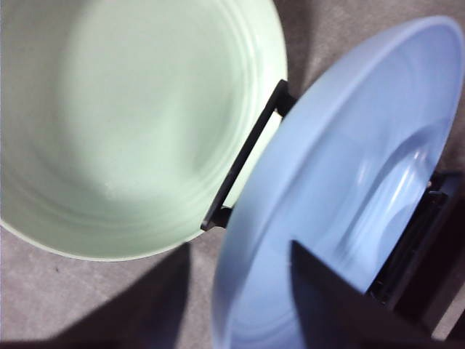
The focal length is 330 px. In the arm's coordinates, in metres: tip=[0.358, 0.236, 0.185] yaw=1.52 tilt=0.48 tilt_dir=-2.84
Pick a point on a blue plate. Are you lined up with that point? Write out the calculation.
Blue plate: pixel (336, 185)
Going straight down, the gripper lands at: (240, 252)
Gap right in the picture: about 0.042 m
Gap up in the picture: about 0.027 m
Picture right, in the arm's axes = (cos(yaw), sin(yaw)) = (cos(1.52), sin(1.52)) = (0.051, 0.999)
Picture up, in the arm's axes = (-sin(yaw), cos(yaw)) = (-0.999, 0.051)
Move = gap right * picture right + gap up * picture up = 0.042 * (0.051, 0.999) + 0.027 * (-0.999, 0.051) = (-0.025, 0.043) m
New position = tip + move = (0.358, 0.236) + (-0.025, 0.043) = (0.333, 0.279) m
Length of the move = sqrt((-0.025)^2 + 0.043^2) = 0.050 m
Lined up (within 0.02 m)? 0.050 >= 0.02, so no
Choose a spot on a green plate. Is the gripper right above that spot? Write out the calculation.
Green plate: pixel (134, 98)
Going straight down, the gripper lands at: (240, 252)
Gap right in the picture: about -0.077 m
Gap up in the picture: about 0.080 m
Picture right, in the arm's axes = (cos(yaw), sin(yaw)) = (cos(1.52), sin(1.52)) = (0.051, 0.999)
Picture up, in the arm's axes = (-sin(yaw), cos(yaw)) = (-0.999, 0.051)
Move = gap right * picture right + gap up * picture up = -0.077 * (0.051, 0.999) + 0.080 * (-0.999, 0.051) = (-0.084, -0.073) m
New position = tip + move = (0.358, 0.236) + (-0.084, -0.073) = (0.274, 0.163) m
Length of the move = sqrt((-0.084)^2 + (-0.073)^2) = 0.111 m
Lined up (within 0.02 m)? 0.111 >= 0.02, so no
